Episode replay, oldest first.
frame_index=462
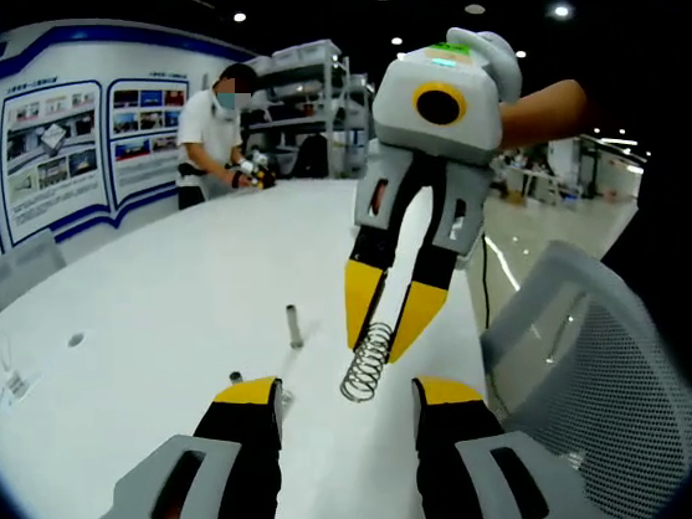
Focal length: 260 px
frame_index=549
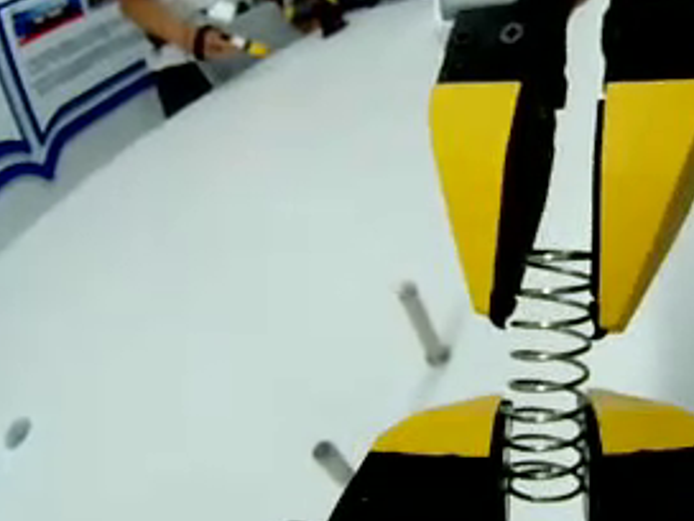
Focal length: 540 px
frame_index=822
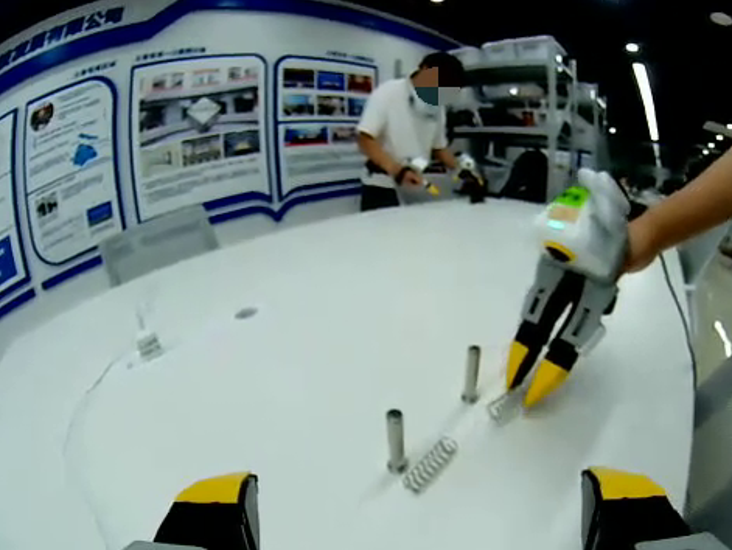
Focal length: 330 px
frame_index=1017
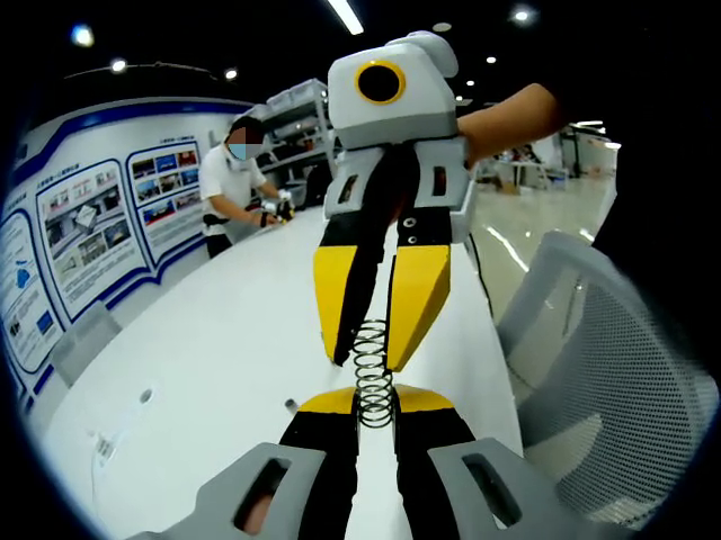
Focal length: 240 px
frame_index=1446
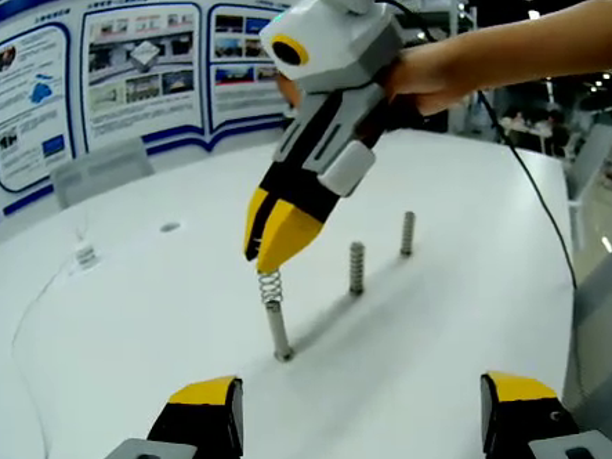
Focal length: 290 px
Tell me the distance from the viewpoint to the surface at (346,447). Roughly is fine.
About 15 cm
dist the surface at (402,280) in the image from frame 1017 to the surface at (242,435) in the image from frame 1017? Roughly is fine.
About 29 cm
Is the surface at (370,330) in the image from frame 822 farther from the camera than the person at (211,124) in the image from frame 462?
No
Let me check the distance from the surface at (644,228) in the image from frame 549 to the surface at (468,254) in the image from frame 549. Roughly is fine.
About 3 cm
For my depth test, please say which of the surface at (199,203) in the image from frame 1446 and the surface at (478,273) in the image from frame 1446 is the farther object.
The surface at (199,203) in the image from frame 1446
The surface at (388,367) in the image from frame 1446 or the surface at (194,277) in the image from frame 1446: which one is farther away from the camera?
The surface at (194,277) in the image from frame 1446
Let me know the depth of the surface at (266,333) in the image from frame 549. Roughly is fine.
About 43 cm
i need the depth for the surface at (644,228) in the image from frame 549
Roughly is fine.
About 8 cm
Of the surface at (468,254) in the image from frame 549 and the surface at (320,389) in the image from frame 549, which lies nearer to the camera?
The surface at (468,254) in the image from frame 549
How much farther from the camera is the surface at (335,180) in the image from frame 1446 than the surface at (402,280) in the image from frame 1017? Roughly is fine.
7 cm
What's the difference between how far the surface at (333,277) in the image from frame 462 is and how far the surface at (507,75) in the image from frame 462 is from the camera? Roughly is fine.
About 38 cm
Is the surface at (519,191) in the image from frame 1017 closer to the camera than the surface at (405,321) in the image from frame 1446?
No
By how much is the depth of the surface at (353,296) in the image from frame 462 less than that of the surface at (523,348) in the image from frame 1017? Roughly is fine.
14 cm
